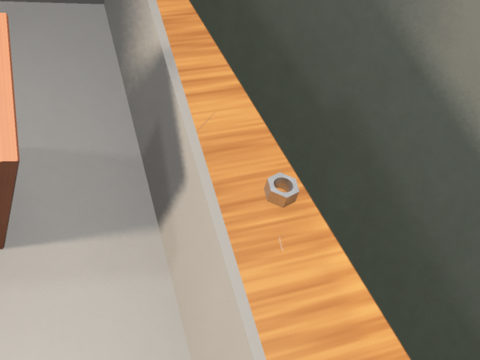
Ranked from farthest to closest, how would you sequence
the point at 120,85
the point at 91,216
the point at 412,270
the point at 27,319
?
the point at 412,270
the point at 120,85
the point at 91,216
the point at 27,319

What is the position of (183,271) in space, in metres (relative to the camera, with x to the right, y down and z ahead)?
(-0.026, 0.042, 0.414)

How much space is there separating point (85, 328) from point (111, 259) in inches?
1.64

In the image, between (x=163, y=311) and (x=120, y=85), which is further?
(x=120, y=85)

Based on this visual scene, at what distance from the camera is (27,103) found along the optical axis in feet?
1.623

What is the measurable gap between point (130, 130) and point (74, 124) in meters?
0.030

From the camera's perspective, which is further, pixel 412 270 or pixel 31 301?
pixel 412 270

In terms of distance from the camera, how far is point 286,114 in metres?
0.862

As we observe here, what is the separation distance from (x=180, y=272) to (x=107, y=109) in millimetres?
128

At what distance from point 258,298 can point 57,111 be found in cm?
15.3

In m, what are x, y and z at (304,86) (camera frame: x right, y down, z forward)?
(0.058, -0.085, 0.824)

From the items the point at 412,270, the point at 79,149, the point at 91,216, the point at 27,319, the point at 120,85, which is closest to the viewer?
the point at 27,319

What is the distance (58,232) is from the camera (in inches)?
17.27

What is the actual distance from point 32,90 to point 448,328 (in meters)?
0.370

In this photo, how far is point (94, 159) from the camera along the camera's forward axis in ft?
1.565

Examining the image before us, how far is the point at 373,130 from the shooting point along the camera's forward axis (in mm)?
739

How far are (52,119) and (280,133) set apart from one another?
0.413m

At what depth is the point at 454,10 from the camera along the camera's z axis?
0.628 m

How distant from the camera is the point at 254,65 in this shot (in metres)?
0.903

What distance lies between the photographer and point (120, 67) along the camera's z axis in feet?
1.736

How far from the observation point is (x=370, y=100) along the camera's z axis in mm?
736

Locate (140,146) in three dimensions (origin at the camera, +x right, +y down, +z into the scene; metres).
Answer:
(-0.053, -0.018, 0.487)

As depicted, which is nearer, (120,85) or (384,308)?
(120,85)
